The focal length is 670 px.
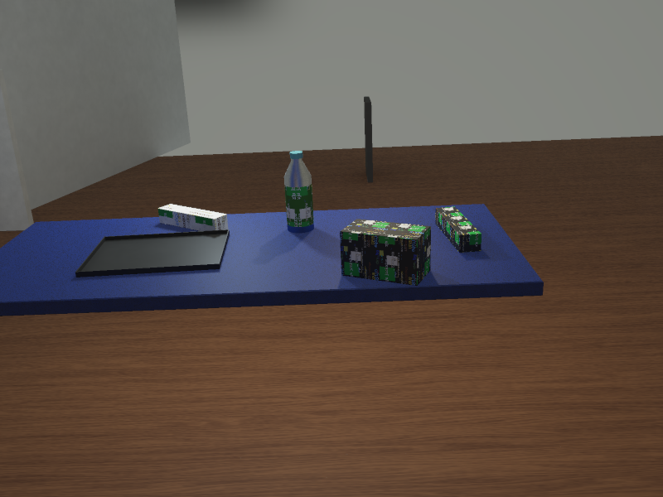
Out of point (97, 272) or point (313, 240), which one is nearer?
point (97, 272)

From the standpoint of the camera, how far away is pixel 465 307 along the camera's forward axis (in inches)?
111.16

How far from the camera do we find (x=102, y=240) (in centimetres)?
157.1

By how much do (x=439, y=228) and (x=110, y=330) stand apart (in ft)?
5.591

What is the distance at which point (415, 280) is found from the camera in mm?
1270

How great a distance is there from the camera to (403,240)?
1.254 m

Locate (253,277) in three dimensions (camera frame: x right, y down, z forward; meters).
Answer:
(-0.157, 0.059, 1.346)

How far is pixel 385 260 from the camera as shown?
4.210ft

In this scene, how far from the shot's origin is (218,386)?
7.608ft

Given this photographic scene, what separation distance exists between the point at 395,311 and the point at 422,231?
5.130 ft

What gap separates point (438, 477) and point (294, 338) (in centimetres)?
95.0

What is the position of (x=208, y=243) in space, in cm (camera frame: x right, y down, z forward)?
(-28.3, -1.2, 154.8)

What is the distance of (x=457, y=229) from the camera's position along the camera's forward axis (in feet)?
4.748

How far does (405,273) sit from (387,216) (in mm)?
435

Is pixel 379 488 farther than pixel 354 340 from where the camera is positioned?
No

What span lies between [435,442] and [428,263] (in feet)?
2.791

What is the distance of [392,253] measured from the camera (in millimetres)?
1272

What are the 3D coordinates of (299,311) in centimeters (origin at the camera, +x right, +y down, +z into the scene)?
(-13.5, 26.9, 285.4)

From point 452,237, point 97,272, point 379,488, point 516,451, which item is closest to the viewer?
point 97,272

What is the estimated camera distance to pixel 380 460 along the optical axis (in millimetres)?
1906

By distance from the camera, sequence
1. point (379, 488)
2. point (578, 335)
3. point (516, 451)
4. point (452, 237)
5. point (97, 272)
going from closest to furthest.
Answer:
point (97, 272) < point (452, 237) < point (379, 488) < point (516, 451) < point (578, 335)

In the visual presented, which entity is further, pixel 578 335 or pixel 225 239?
pixel 578 335

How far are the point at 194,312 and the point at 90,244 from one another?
1340mm
